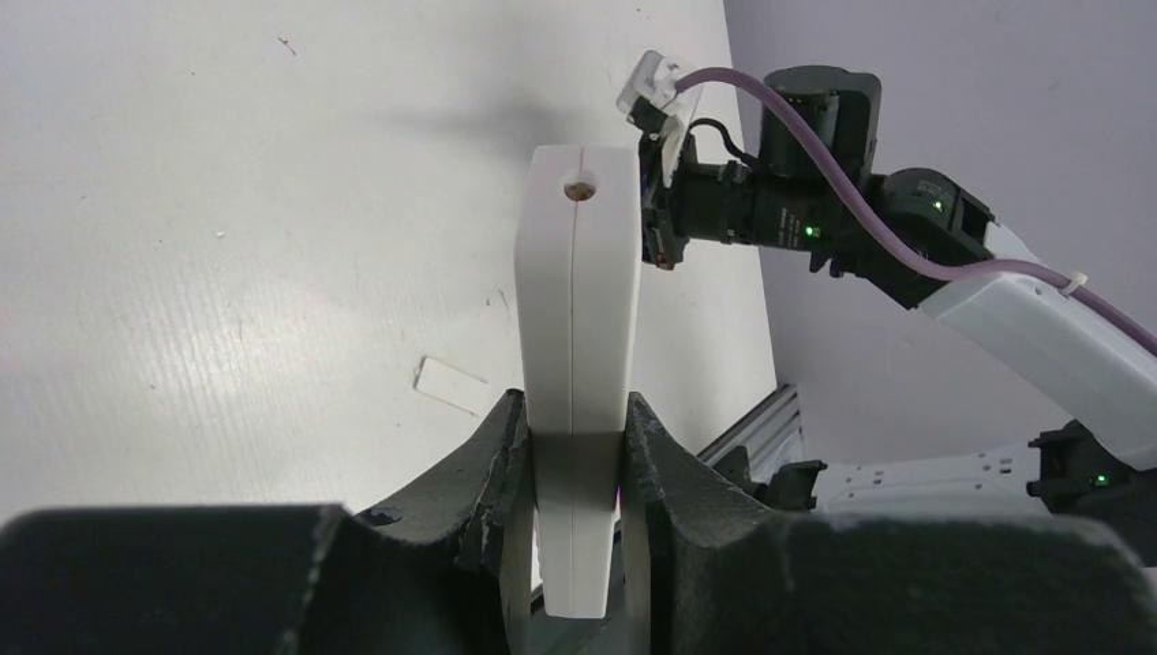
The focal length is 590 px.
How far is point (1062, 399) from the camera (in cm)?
37.3
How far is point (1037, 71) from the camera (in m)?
0.628
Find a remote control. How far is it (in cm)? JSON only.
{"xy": [581, 274], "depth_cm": 8.9}
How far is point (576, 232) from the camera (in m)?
0.089
